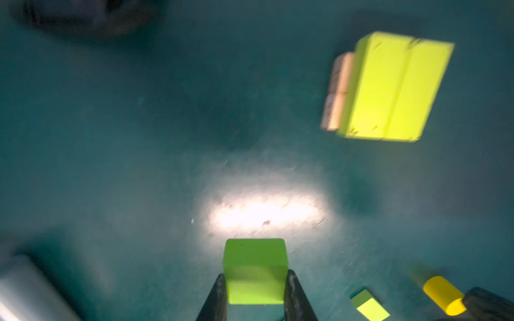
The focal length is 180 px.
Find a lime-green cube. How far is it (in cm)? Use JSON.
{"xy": [256, 264], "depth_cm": 8.4}
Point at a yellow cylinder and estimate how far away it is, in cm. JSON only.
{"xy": [445, 294], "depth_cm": 22.5}
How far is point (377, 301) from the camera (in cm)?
24.8
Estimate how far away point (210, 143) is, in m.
0.156
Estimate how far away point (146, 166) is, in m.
0.157
